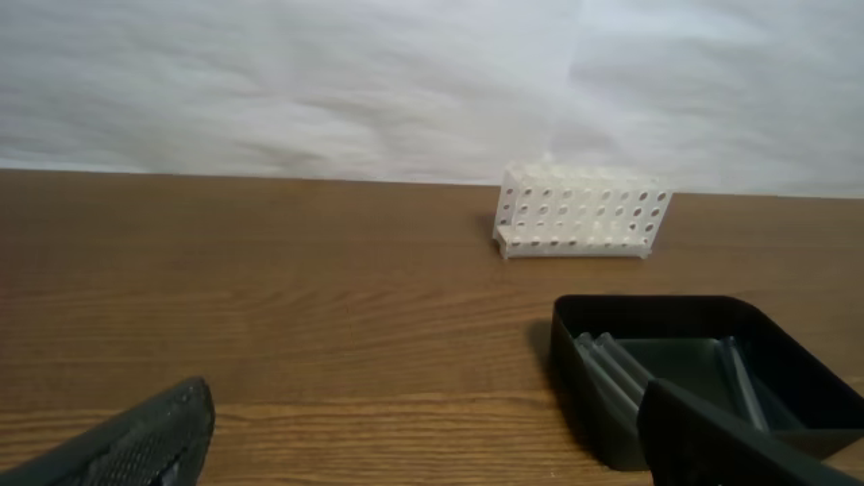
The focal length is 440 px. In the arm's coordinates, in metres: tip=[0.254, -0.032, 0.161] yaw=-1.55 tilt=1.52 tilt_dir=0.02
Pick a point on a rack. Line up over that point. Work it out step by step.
Rack: pixel (581, 212)
Going straight down, the gripper lands: below the image
Offset right in the image ≈ 0.171 m
Offset up in the image ≈ 0.368 m
Image right, in the arm's axes = (cos(yaw), sin(yaw)) = (cos(-1.55), sin(-1.55)) = (0.021, -1.000)
Image up, in the arm's axes = (-sin(yaw), cos(yaw)) = (1.000, 0.021)
Move = offset right × image right + offset up × image up = 0.171 × (0.021, -1.000) + 0.368 × (1.000, 0.021) = (0.372, -0.163) m
Goal = tip + move = (0.254, -0.032) + (0.372, -0.163) = (0.626, -0.195) m
Length of the move = √(0.372² + (-0.163)²) = 0.406 m
Already lined up (within 0.02 m)? 0.406 ≥ 0.02, so no
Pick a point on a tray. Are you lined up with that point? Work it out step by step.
Tray: pixel (662, 304)
Going straight down, the gripper lands: below the image
Offset right in the image ≈ 0.207 m
Offset up in the image ≈ 0.234 m
Image right, in the arm's axes = (cos(yaw), sin(yaw)) = (cos(-1.55), sin(-1.55)) = (0.021, -1.000)
Image up, in the arm's axes = (-sin(yaw), cos(yaw)) = (1.000, 0.021)
Move = offset right × image right + offset up × image up = 0.207 × (0.021, -1.000) + 0.234 × (1.000, 0.021) = (0.238, -0.202) m
Goal = tip + move = (0.254, -0.032) + (0.238, -0.202) = (0.492, -0.234) m
Length of the move = √(0.238² + (-0.202)²) = 0.312 m
Lined up (within 0.02 m)? 0.312 ≥ 0.02, so no
